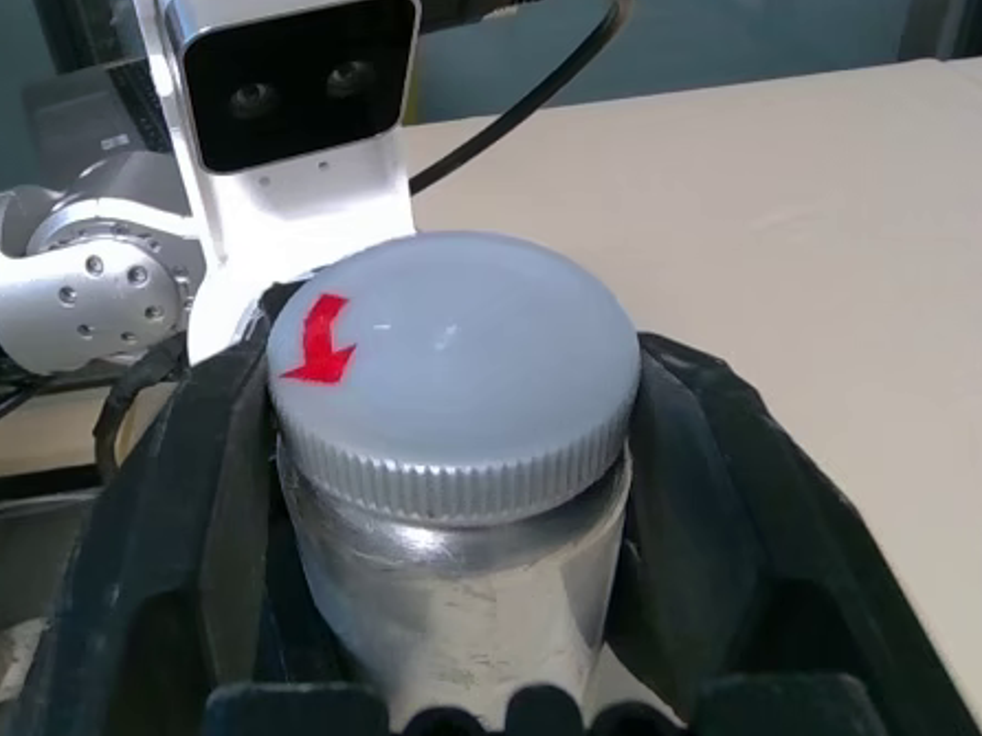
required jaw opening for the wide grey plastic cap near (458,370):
2 inches.
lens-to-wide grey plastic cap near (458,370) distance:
4 inches.
